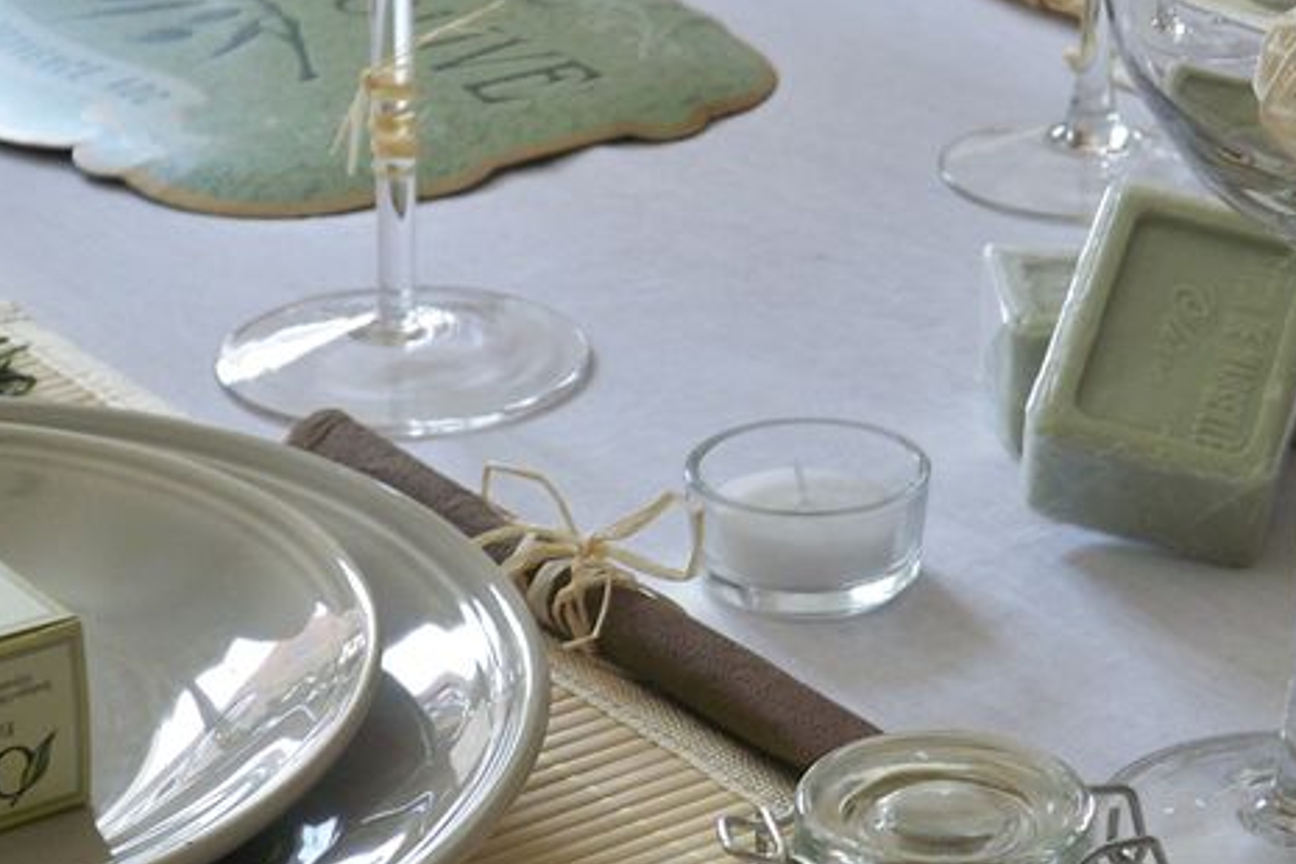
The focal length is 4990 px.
Prompt: How far away does the napkin seen at (631, 620) sit from the point where this was shot? Give it in inches.
Response: 33.7 in.

